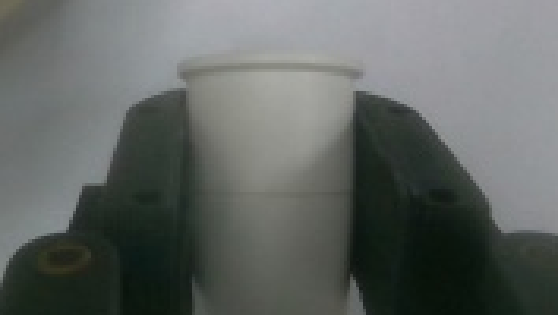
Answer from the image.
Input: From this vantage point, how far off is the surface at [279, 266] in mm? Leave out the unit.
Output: 79
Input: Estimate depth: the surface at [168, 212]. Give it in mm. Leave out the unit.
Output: 67
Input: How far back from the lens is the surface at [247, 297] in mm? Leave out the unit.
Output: 79
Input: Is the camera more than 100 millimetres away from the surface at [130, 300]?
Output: No.
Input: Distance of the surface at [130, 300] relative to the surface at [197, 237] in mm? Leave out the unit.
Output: 15
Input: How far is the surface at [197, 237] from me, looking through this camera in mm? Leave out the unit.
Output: 80
